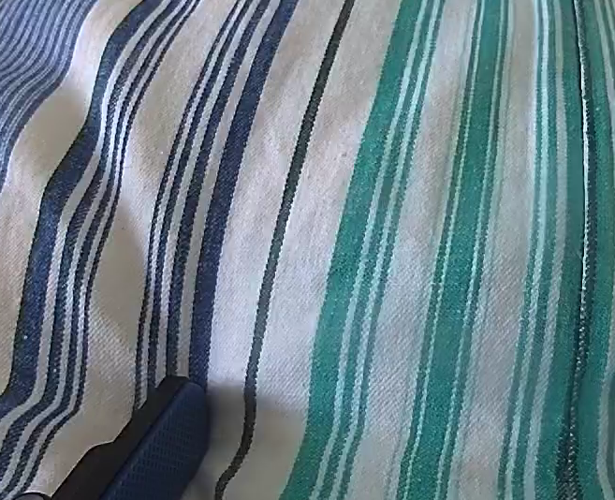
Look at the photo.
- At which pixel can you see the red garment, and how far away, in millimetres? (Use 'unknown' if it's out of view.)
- unknown
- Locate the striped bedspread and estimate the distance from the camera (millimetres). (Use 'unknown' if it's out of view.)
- (459, 183), 104 mm
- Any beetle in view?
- No.
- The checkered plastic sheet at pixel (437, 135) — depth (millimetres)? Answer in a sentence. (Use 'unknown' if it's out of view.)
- unknown
